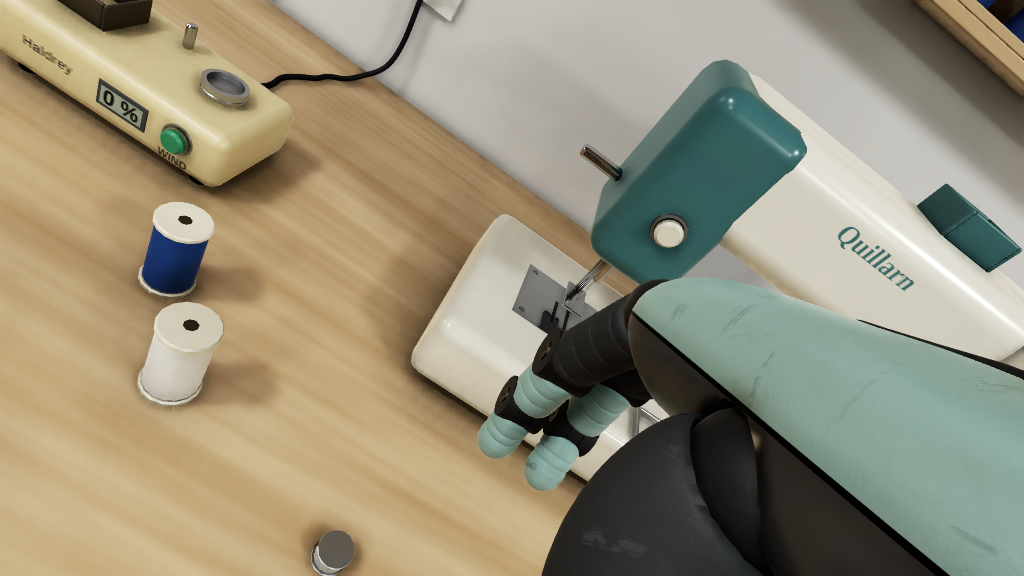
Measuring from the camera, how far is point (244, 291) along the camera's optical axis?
39.8 cm

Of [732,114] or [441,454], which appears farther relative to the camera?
[441,454]

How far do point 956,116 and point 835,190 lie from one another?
40.6cm

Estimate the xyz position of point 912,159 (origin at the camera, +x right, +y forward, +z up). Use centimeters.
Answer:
(44.2, 62.6, 14.2)

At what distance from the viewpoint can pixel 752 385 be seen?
7.4cm

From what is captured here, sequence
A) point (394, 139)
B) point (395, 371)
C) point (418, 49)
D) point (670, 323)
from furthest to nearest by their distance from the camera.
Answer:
point (418, 49), point (394, 139), point (395, 371), point (670, 323)

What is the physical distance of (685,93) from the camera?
0.384 metres

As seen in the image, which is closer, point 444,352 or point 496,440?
point 496,440

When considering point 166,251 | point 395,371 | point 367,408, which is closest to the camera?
point 166,251

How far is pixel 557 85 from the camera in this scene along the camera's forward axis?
0.670 m

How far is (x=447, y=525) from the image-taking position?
0.367m

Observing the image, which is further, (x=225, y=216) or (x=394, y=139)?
(x=394, y=139)

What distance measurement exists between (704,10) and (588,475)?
19.09 inches

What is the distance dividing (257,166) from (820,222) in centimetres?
43.5

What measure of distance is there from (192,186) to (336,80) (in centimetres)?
27.7

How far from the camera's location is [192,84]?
0.425m

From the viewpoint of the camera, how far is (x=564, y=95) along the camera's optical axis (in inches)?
26.56

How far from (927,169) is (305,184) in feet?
2.155

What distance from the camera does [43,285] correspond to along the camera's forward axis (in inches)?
12.82

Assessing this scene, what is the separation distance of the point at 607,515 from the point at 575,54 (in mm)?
646

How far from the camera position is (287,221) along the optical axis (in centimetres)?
46.5

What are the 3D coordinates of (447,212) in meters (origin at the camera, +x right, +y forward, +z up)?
(-0.069, 0.604, 0.080)

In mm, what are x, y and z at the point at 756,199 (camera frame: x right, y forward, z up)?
(145, 337, 53)
